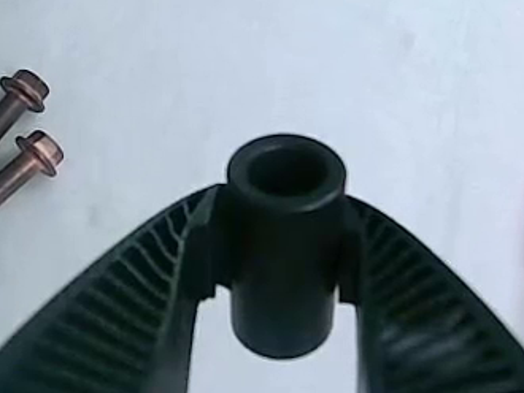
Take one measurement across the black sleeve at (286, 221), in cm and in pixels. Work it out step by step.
Physical size ≈ 4.4 cm
Edges: (286, 135), (286, 358)
Size in the image = 358 - 135 = 223 px
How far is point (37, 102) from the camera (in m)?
0.288
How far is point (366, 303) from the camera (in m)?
0.103
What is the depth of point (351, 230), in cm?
12.6
